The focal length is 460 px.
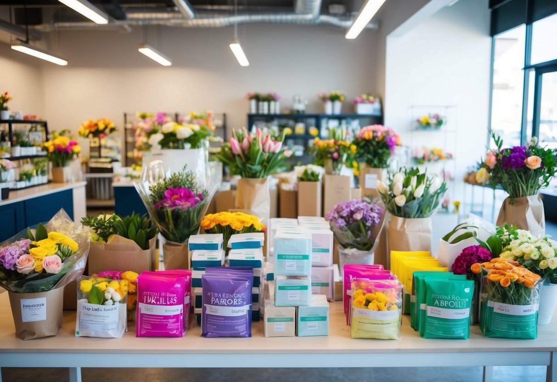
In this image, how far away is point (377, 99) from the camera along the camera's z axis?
796 cm

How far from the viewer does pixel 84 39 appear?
29.2 ft

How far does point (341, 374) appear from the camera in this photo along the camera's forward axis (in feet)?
8.77

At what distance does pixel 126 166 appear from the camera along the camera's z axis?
359 inches

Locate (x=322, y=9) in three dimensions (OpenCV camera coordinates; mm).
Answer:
(778, -3232, 8281)

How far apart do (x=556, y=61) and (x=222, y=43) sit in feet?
18.4

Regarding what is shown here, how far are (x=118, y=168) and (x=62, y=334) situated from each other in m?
6.94

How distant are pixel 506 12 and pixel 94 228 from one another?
6.96 meters

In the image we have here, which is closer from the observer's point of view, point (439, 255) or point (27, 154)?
point (439, 255)

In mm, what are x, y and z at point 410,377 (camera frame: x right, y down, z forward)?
(758, 1068, 2662)

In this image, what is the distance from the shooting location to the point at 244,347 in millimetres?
1612

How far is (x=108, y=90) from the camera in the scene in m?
9.02

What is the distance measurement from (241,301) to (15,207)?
4.30m

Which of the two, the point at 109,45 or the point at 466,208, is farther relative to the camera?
the point at 109,45

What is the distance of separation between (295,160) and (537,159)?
6.47m

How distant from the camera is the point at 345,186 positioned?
348cm

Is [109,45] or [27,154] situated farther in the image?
[109,45]

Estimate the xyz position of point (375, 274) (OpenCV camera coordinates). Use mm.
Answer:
(377, 323, 1798)

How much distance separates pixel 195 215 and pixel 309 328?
30.3 inches

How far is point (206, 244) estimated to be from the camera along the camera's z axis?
1900mm

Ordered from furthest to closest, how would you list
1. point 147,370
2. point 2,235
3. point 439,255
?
1. point 2,235
2. point 147,370
3. point 439,255

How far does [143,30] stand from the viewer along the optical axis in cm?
873

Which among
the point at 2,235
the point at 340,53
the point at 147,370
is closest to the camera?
the point at 147,370
